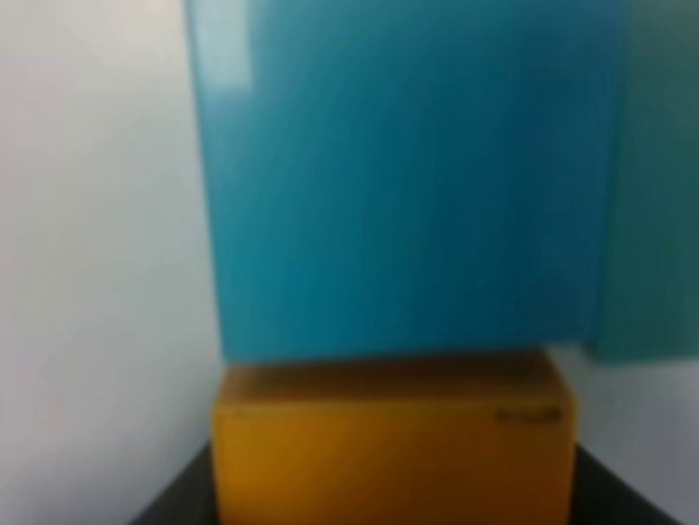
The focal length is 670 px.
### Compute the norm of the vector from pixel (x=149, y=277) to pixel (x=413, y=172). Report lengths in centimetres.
Roughly 5.0 centimetres.

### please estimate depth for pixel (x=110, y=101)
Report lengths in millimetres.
Estimated at 97 millimetres.

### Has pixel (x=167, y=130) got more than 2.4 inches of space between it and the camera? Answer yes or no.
Yes.

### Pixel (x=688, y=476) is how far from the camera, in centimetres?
I'd estimate 9.5 centimetres.

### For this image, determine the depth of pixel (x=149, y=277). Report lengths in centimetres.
Roughly 10.4 centimetres from the viewpoint.

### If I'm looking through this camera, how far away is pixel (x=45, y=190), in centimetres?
Its depth is about 10.0 centimetres.

